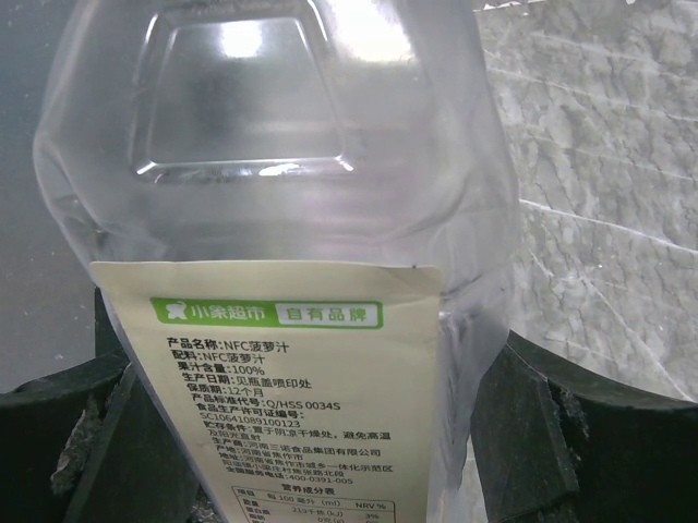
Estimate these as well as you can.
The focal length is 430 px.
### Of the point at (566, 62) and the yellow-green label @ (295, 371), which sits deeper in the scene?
The point at (566, 62), by depth.

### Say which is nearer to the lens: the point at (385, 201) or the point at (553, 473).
Should be the point at (553, 473).

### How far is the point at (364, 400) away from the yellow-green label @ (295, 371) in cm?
It's about 1.3 centimeters.

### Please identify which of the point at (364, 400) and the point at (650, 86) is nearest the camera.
The point at (364, 400) is the nearer one.

